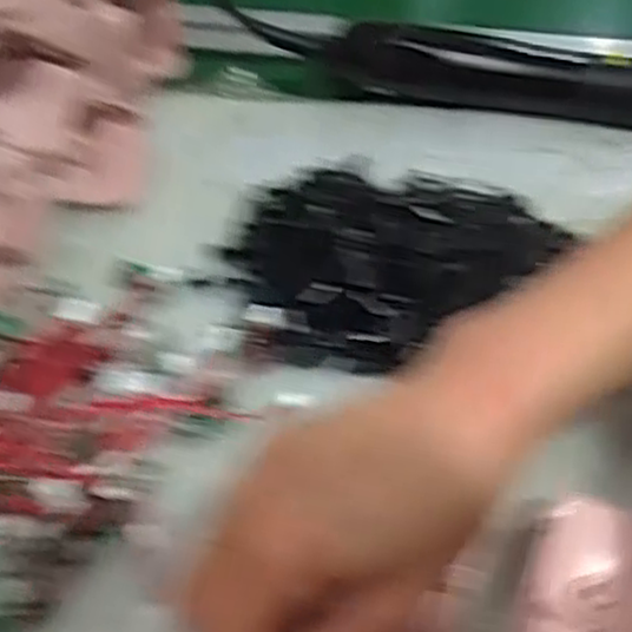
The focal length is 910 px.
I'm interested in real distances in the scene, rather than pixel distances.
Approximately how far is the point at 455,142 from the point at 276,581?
0.30 m

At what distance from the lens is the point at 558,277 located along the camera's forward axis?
0.31 meters

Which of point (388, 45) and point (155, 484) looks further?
point (388, 45)

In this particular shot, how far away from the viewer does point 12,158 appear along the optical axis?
46.2 centimetres

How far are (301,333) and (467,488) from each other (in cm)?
15.7

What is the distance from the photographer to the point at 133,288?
44.0 centimetres

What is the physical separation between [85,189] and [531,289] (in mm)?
269

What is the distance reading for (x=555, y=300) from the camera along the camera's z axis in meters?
0.31

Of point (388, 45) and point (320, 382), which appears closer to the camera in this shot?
point (320, 382)

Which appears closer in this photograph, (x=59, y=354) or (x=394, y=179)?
(x=59, y=354)

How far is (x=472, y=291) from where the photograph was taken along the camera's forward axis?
407 mm

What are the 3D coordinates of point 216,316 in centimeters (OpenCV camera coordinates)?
(-4.6, 0.0, 43.0)

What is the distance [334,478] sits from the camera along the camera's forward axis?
26.3 cm

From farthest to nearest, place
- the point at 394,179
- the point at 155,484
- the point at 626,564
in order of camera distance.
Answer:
the point at 394,179 → the point at 155,484 → the point at 626,564

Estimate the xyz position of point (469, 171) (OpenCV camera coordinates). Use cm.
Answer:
(8.0, -7.5, 46.9)

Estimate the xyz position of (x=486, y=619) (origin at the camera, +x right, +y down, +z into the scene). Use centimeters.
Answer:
(6.1, 11.0, 32.0)

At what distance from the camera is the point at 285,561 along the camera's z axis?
0.26 metres

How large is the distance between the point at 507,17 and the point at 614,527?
154.1 cm

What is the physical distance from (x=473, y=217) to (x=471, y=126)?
8.2 centimetres

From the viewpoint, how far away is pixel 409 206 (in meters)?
0.43

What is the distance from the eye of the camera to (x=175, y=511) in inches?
14.64

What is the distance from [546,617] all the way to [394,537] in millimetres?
97

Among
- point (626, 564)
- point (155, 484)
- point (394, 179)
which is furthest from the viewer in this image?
point (394, 179)
